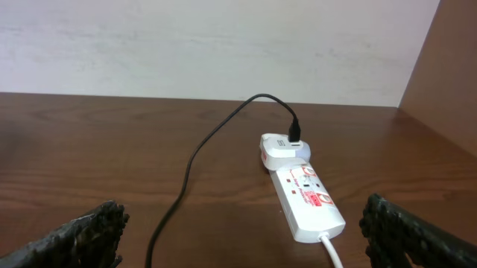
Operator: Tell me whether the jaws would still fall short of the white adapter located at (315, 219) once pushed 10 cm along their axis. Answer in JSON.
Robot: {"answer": true}
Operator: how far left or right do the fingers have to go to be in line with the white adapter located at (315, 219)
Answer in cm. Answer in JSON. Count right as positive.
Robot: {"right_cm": 9.2}
